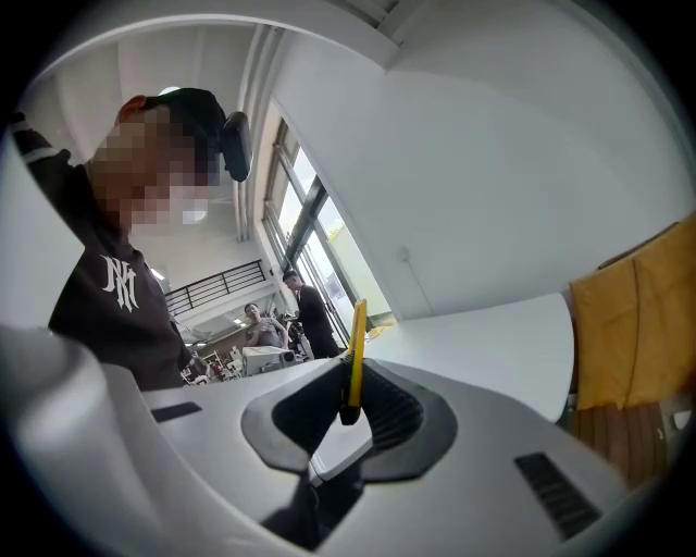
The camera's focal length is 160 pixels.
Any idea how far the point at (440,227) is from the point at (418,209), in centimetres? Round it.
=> 19 cm
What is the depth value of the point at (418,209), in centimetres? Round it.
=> 95 cm
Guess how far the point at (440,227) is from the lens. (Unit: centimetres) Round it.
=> 88 cm
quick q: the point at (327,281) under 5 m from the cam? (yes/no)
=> yes
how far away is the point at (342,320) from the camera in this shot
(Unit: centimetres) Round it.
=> 296 cm
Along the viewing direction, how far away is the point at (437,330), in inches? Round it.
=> 33 in
